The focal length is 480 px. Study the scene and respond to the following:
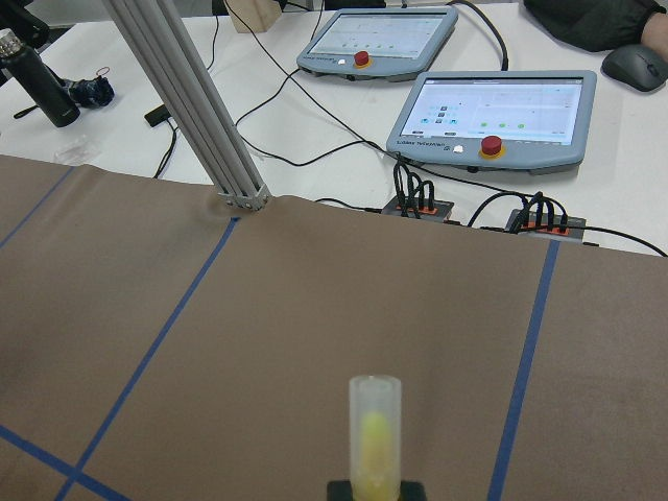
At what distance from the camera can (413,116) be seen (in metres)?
0.826

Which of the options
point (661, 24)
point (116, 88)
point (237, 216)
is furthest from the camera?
point (116, 88)

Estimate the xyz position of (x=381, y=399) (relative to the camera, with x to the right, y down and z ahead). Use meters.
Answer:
(0.015, 0.049, 0.158)

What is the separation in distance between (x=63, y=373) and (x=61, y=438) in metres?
0.085

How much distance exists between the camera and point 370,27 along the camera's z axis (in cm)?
104.1

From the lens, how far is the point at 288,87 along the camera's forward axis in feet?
3.415

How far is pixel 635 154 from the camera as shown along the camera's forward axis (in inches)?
27.14

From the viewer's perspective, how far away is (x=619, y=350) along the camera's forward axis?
1.429 ft

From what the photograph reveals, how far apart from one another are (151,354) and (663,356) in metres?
0.526

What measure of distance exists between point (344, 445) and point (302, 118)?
67.8 centimetres

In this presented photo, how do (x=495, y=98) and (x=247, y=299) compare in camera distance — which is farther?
(x=495, y=98)

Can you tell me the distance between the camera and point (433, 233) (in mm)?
568

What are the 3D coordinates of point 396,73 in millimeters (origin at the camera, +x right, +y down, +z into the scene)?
(118, -335, 921)

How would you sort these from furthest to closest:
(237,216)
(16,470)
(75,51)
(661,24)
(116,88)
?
(75,51), (116,88), (661,24), (237,216), (16,470)

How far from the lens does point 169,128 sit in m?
1.056

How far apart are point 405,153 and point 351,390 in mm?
654

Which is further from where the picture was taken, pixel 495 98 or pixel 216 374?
pixel 495 98

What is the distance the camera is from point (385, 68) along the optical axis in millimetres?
934

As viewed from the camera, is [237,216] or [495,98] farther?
[495,98]

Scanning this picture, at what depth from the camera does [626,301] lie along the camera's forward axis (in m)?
0.460

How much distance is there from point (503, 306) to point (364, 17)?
82.7 centimetres

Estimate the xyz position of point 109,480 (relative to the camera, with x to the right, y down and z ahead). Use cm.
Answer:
(-22.8, 23.5, 48.6)

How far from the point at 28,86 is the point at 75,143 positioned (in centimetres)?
16.2
